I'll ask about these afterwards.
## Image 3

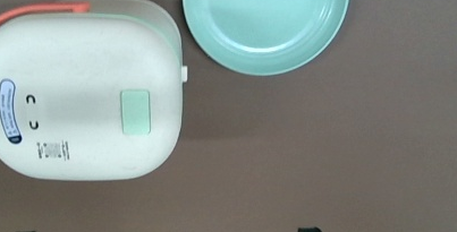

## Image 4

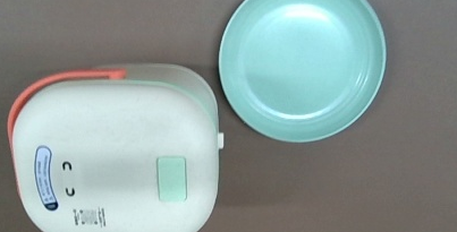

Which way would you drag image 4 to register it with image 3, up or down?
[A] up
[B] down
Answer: [A]
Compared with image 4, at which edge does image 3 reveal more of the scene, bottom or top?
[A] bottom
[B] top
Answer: [A]
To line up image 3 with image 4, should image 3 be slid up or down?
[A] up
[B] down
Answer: [B]
